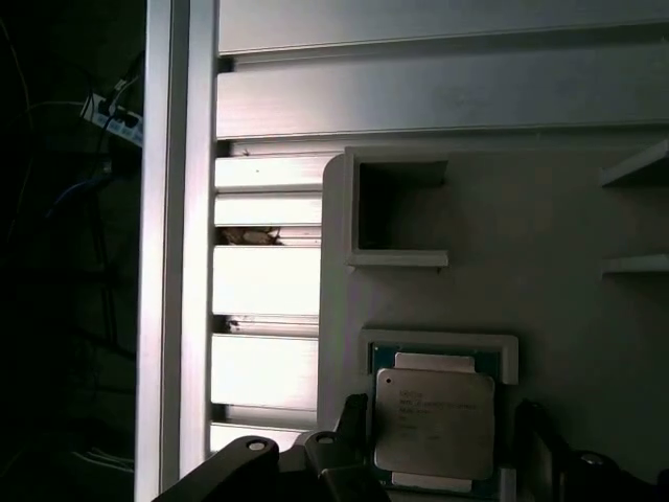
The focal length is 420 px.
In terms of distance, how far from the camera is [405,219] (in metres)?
0.170

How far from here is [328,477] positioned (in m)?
0.094

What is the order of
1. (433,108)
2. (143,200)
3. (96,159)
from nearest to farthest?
1. (433,108)
2. (143,200)
3. (96,159)

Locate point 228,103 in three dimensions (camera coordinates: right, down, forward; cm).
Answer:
(-4.7, -7.1, 18.8)

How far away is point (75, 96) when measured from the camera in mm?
1188

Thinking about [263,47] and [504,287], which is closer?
[504,287]

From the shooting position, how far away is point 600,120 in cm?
15.8

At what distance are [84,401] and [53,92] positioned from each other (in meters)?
0.894

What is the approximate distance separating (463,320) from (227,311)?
102 millimetres

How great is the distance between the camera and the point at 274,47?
0.184 metres

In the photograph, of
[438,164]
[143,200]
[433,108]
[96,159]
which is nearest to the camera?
[438,164]

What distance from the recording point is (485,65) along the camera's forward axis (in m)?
0.167

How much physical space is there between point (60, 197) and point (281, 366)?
1.288 meters

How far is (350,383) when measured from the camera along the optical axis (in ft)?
0.550

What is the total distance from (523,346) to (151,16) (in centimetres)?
22.2

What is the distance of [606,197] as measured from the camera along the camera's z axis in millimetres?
157

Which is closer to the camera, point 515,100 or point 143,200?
point 515,100

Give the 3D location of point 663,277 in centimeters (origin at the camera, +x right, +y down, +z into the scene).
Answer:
(12.3, 0.7, 15.2)

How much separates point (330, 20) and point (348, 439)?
0.168 metres

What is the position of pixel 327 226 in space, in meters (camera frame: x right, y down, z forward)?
(-0.002, -0.014, 0.174)

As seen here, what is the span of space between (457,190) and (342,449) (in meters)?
0.108

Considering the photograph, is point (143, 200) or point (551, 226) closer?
point (551, 226)

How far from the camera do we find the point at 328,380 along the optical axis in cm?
17.1
